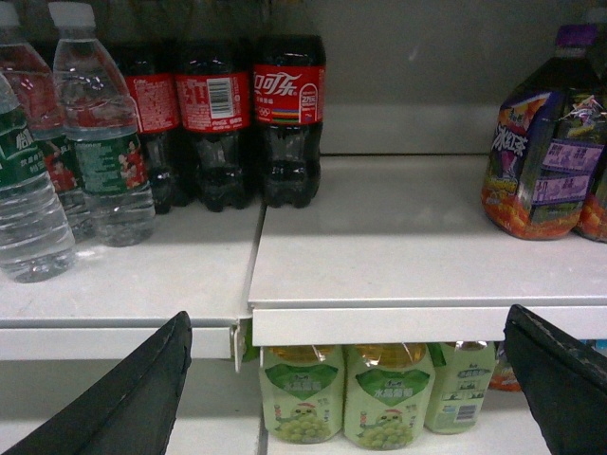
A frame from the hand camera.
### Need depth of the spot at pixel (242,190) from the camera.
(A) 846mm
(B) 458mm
B

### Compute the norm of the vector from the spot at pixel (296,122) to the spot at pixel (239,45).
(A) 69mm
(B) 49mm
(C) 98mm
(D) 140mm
C

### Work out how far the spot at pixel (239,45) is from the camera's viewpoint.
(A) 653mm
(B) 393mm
B

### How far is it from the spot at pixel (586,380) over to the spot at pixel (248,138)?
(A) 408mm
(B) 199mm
A

